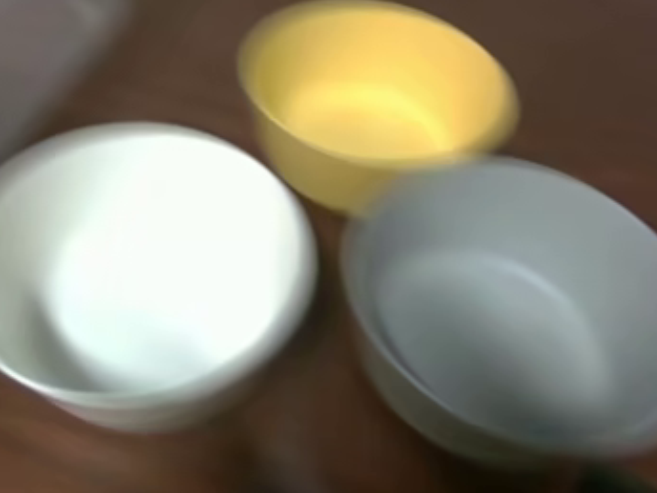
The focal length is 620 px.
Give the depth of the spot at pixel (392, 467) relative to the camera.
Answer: 8.5 in.
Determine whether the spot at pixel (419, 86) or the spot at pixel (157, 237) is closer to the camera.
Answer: The spot at pixel (157, 237).
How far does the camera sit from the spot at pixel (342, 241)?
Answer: 11.1 in.
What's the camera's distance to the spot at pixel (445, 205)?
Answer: 10.2 in.
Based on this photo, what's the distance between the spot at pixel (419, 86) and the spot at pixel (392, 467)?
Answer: 7.9 in.
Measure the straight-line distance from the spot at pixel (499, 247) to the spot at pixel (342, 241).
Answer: 2.6 in.
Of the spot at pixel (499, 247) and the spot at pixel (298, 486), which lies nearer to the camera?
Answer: The spot at pixel (298, 486).
